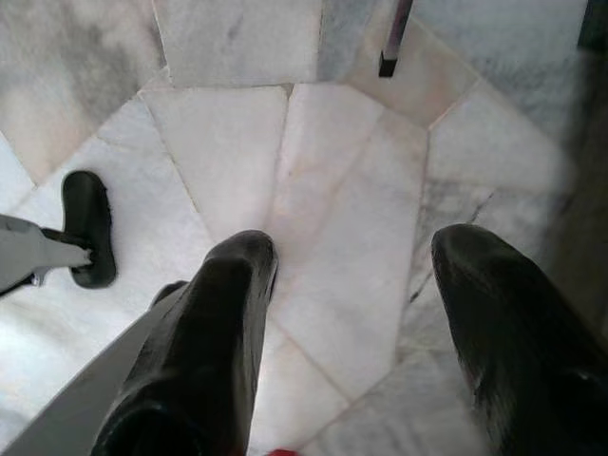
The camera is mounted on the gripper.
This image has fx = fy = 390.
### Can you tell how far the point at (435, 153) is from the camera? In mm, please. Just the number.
624

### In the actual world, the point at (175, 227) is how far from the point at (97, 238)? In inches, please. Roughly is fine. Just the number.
5

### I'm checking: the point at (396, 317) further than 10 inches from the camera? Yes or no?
yes

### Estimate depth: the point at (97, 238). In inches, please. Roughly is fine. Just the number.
24

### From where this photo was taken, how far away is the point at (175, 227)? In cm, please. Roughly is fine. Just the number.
64

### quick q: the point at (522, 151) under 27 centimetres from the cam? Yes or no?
no

